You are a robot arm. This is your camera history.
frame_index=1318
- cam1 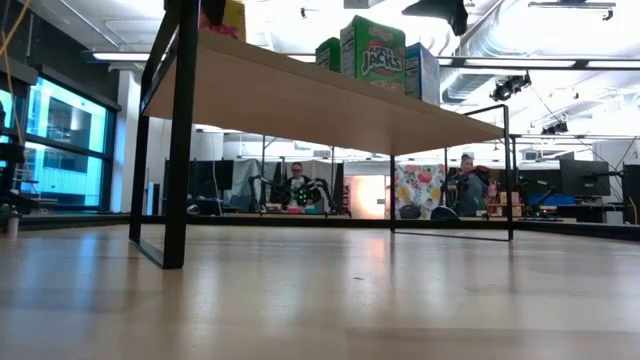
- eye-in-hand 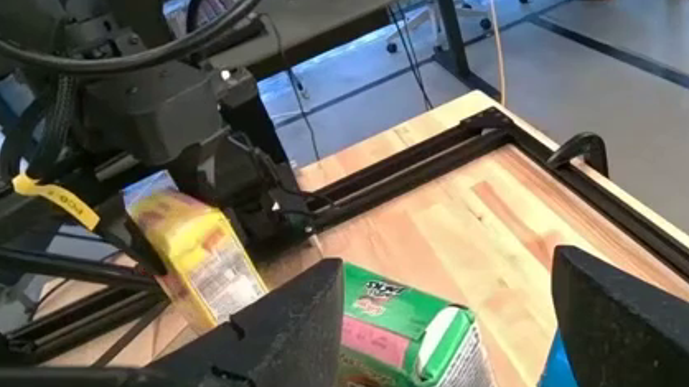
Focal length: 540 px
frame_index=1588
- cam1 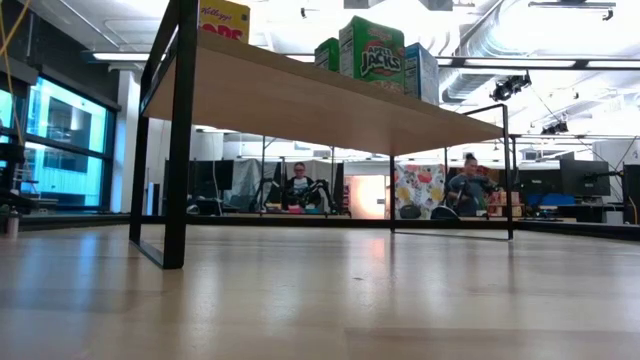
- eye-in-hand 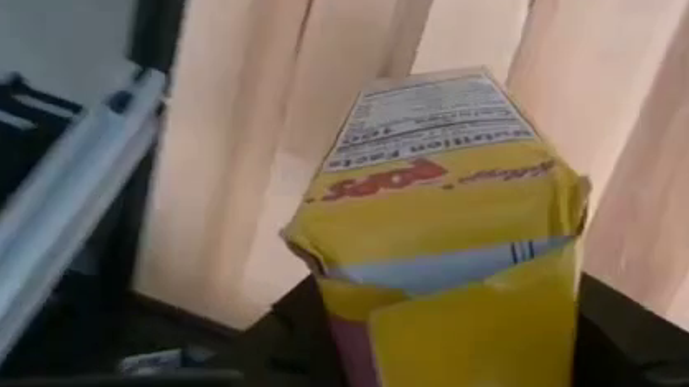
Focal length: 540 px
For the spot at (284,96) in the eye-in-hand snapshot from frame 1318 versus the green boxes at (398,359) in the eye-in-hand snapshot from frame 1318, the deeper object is the spot at (284,96) in the eye-in-hand snapshot from frame 1318.
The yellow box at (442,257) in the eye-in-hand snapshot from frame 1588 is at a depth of 62 millimetres.
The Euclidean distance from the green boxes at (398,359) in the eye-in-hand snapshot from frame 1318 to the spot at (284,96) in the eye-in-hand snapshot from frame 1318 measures 3346 millimetres.
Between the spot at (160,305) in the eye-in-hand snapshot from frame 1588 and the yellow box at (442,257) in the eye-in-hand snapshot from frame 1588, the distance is 238 millimetres.
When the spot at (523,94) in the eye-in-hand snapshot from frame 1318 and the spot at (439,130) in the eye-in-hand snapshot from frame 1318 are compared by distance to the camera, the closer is the spot at (439,130) in the eye-in-hand snapshot from frame 1318.
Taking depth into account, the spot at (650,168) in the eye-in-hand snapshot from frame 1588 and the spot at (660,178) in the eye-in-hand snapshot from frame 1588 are 6 millimetres apart.
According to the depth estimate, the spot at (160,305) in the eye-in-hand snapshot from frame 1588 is 273 millimetres from the camera.
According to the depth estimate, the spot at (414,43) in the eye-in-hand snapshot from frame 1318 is 3448 millimetres from the camera.
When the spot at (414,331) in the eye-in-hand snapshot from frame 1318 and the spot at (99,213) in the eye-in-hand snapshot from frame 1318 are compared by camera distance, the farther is the spot at (99,213) in the eye-in-hand snapshot from frame 1318.
